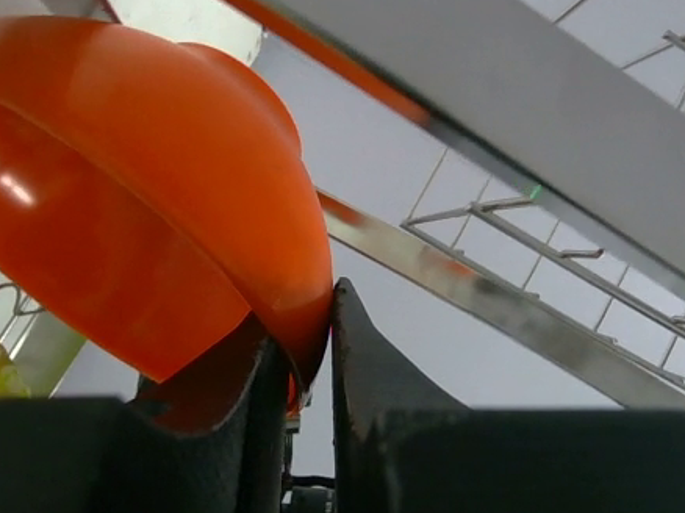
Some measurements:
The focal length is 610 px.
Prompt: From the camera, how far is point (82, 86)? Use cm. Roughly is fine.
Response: That's 10 centimeters.

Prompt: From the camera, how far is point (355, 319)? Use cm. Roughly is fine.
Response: Estimated at 12 centimeters.

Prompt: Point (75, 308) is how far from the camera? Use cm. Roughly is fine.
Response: It's about 18 centimeters away.

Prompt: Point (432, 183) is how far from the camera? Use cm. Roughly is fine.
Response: Its depth is about 83 centimeters.

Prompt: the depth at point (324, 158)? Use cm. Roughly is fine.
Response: Roughly 81 centimeters.

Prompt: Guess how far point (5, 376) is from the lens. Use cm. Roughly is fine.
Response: 20 centimeters or so.

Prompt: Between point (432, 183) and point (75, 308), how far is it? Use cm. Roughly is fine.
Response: I'd say 69 centimeters.

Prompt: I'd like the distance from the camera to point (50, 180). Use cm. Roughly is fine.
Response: The depth is 17 centimeters.

